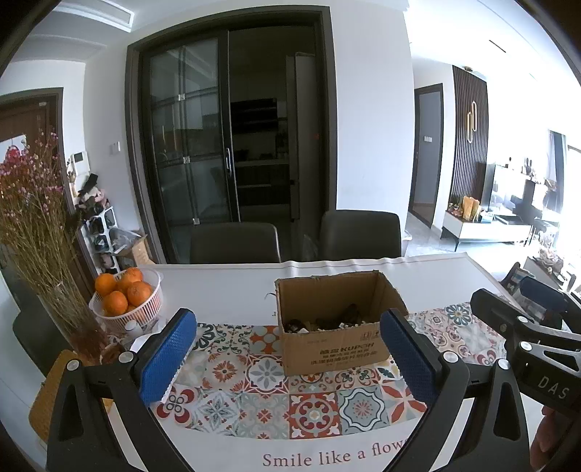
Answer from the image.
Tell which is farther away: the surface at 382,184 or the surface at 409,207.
the surface at 409,207

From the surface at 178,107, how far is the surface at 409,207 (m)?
3.82 m

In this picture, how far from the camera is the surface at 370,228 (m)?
0.94 m

